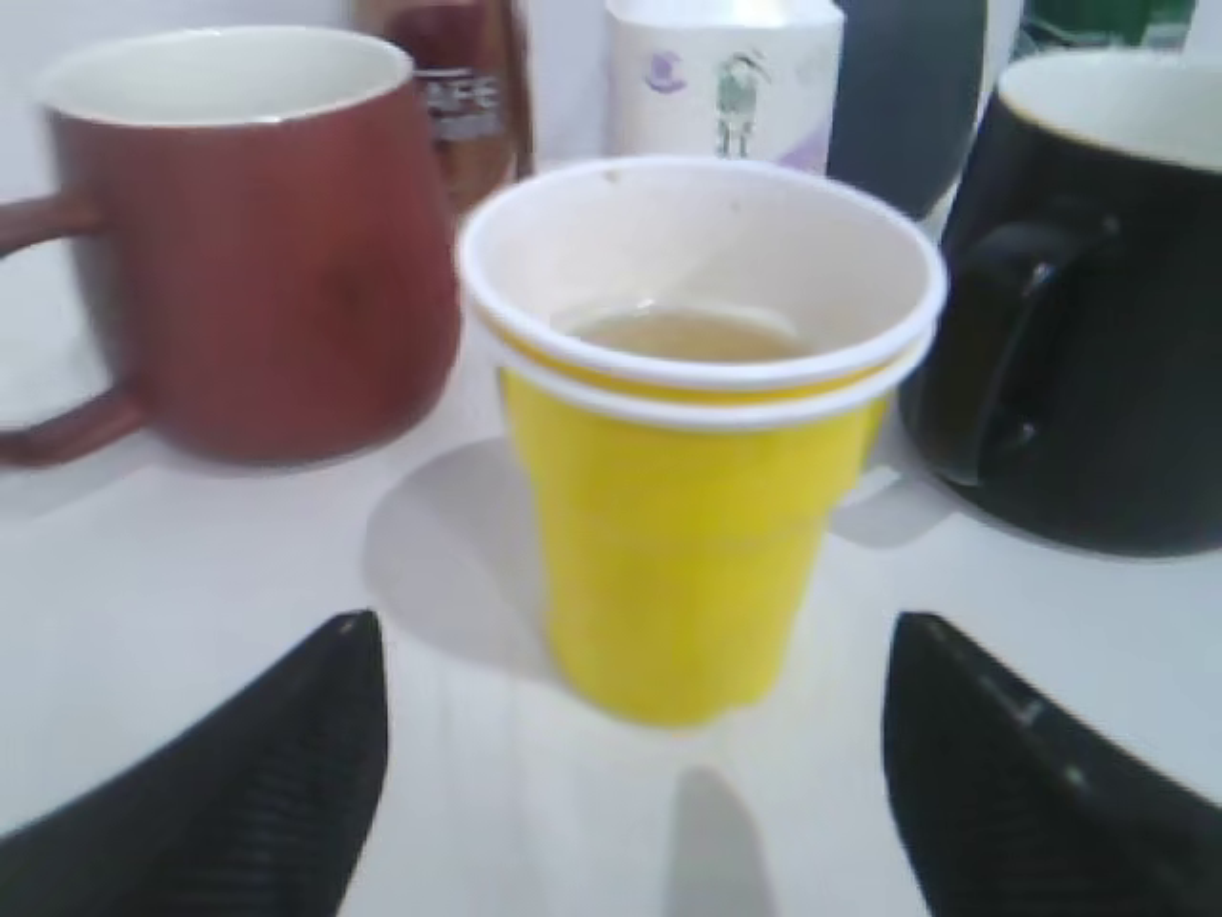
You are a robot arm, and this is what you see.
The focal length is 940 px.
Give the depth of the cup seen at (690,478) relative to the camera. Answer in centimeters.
Around 12.6 centimeters.
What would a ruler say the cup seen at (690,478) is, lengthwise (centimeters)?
Around 8.4 centimeters long.
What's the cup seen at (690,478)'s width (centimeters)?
5.6 centimeters wide.
